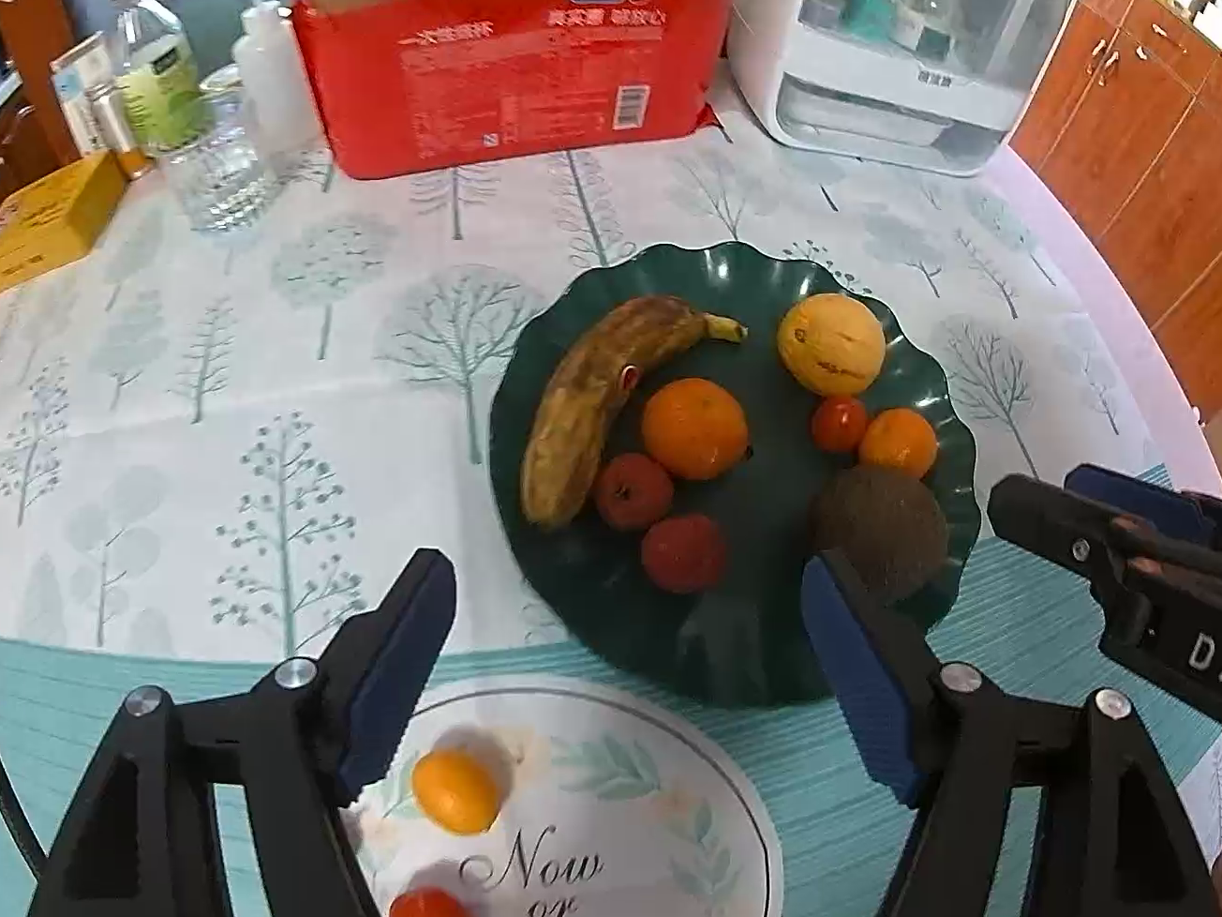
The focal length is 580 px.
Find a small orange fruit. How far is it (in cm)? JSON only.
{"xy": [695, 432], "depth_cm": 23.9}
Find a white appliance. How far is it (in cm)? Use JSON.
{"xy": [898, 9], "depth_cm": 31.9}
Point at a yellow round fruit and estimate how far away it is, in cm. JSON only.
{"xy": [830, 339], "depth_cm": 26.0}
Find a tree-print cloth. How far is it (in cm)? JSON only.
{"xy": [190, 449], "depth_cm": 25.1}
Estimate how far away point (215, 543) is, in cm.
22.8
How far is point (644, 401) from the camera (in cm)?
27.5
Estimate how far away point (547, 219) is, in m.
0.353
